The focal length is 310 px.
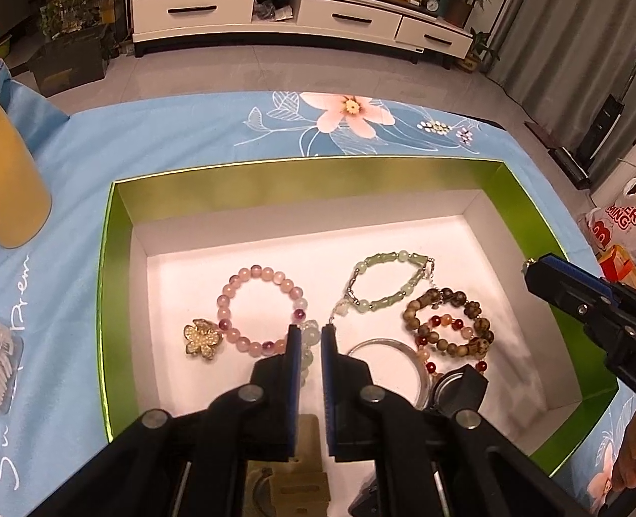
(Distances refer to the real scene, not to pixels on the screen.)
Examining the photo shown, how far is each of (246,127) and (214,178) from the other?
0.499ft

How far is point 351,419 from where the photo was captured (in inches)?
2.85

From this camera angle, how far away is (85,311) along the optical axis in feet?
0.509

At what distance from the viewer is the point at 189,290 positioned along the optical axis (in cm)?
18.0

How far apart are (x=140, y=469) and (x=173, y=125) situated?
0.946ft

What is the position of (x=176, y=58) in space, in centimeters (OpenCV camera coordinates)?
(-68.6, -98.0, 117.2)

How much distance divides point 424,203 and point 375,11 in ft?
5.513

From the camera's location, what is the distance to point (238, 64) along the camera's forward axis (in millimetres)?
1210

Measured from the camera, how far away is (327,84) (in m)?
1.254

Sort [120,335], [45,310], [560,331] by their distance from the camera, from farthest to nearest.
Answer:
[560,331] → [45,310] → [120,335]

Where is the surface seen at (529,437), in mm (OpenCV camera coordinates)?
(153, 130, 157)

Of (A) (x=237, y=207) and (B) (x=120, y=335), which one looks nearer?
(B) (x=120, y=335)

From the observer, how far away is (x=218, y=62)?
1.193 meters

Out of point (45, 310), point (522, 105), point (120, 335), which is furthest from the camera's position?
point (522, 105)

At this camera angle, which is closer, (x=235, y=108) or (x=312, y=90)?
(x=235, y=108)

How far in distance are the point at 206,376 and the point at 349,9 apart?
1.765 metres

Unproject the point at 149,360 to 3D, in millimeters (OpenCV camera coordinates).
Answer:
(-92, 56, 145)

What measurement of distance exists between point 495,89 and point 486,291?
8.209 ft

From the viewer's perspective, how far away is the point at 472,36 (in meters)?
1.518

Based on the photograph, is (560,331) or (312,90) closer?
(560,331)

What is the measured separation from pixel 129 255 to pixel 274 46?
1681 mm

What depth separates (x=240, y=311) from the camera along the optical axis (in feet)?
0.597

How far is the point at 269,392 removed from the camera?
0.269ft
